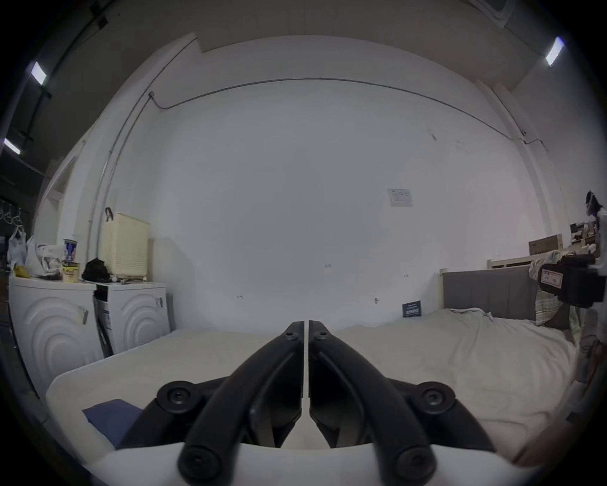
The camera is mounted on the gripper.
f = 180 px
Range to the bed at (x=411, y=354)?
~59 centimeters.
Range to the spot at (x=419, y=288)?
~120 centimeters.
Range to the spot at (x=408, y=232)?
~127 centimeters.
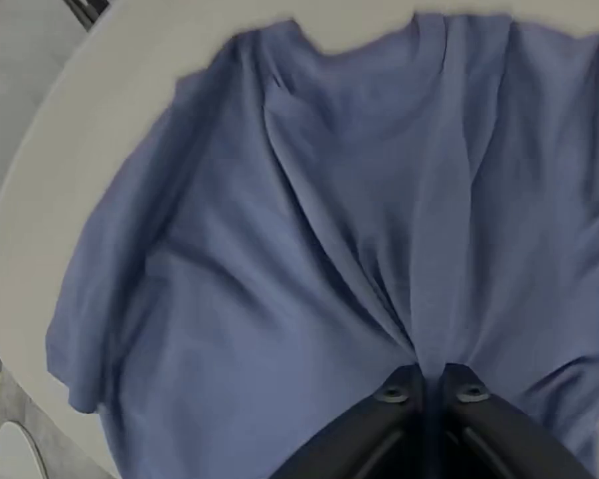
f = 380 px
Range to the shirt at (x=410, y=186)?
~19 centimeters.
Range to the spot at (x=397, y=245)?
~18 centimeters.
Range to the spot at (x=268, y=355)?
~20 centimeters.
